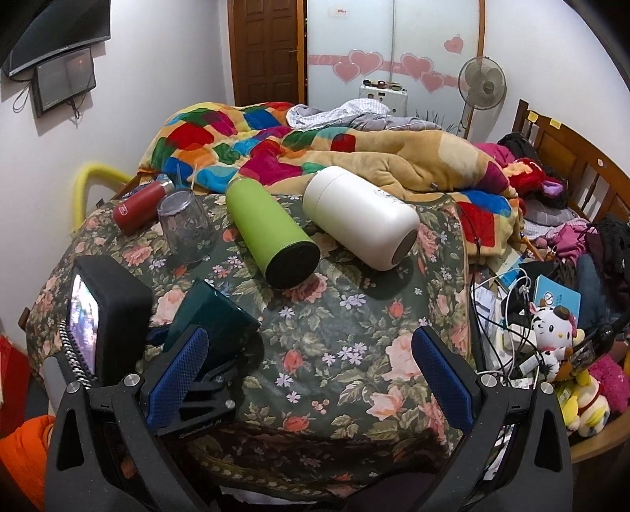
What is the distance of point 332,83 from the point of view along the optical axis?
64.77 inches

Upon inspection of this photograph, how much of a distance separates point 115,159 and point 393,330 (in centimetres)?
170.5

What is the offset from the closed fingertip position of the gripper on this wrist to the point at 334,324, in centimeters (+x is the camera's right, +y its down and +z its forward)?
(2.7, 3.0, 11.5)

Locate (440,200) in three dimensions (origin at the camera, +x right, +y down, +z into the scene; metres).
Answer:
(0.302, -0.136, 0.480)

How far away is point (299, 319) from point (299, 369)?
0.180 ft

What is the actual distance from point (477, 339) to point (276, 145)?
0.729 m

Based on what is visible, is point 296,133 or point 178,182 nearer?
point 178,182

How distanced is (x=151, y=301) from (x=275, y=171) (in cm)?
58.7

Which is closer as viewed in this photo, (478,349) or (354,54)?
(478,349)

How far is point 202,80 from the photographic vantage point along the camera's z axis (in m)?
1.750

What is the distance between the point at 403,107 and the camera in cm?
141.1

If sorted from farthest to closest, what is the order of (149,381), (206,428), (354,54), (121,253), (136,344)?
(354,54)
(121,253)
(206,428)
(136,344)
(149,381)

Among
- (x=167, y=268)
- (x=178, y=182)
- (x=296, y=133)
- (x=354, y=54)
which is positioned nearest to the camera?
(x=167, y=268)

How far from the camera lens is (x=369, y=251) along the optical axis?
0.825 ft

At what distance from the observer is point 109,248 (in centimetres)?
33.8

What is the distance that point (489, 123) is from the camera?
1272 millimetres

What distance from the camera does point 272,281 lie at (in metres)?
0.253

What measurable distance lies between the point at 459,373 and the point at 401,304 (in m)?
0.190

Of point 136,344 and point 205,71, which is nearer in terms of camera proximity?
point 136,344

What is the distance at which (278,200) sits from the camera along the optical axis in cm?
39.0

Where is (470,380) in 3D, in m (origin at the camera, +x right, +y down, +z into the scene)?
(0.060, 0.044, 0.067)

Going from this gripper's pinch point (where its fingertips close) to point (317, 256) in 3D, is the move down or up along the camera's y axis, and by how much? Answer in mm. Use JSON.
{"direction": "up", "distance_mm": 41}

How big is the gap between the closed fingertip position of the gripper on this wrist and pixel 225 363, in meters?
0.102

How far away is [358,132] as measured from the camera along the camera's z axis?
2.287 feet

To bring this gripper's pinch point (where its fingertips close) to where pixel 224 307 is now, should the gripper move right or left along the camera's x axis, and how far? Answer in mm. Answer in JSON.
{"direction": "left", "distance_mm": 66}

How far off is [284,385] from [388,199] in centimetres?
21.3

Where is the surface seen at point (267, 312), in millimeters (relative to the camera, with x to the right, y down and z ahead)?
(-43, 56, 256)
